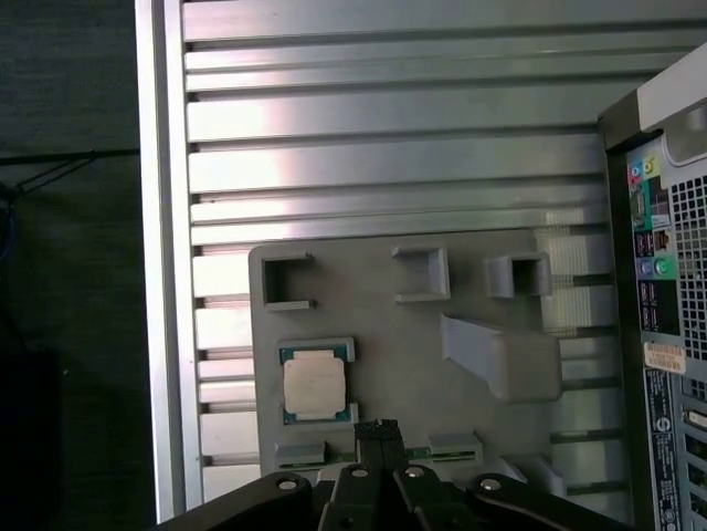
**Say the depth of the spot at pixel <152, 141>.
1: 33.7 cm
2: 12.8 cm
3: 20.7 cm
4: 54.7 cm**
1: 33.7 cm

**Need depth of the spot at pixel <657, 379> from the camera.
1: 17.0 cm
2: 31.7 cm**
2: 31.7 cm

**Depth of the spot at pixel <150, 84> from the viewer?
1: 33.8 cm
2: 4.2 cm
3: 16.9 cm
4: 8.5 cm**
1: 33.8 cm

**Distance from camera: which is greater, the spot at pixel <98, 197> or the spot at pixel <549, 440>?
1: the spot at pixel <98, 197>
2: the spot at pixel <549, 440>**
1: the spot at pixel <98, 197>

